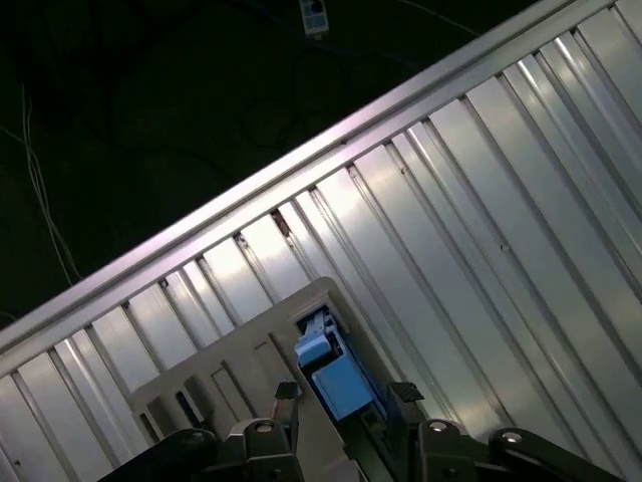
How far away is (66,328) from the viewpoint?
35.9 cm

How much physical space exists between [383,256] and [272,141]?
93.4cm

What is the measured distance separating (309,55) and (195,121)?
1.322 ft

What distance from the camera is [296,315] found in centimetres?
31.8

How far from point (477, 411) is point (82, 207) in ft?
4.144

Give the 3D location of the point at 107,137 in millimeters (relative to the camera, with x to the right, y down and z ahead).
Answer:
(-656, -340, 1223)

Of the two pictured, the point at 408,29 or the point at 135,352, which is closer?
the point at 135,352

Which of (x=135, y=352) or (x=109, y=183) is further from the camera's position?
(x=109, y=183)

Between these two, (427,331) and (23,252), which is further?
(23,252)

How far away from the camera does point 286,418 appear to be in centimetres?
12.9

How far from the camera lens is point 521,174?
0.357 metres

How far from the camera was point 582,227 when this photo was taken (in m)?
0.354

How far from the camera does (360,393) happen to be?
196mm

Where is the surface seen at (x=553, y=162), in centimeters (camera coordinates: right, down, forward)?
(21.2, -7.7, 35.7)

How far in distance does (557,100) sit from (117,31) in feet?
4.348

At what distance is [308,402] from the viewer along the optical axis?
1.124 ft

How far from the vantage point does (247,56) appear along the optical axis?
1214 mm

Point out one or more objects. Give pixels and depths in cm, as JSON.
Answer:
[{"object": "disk", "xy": [336, 380], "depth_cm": 19.6}]
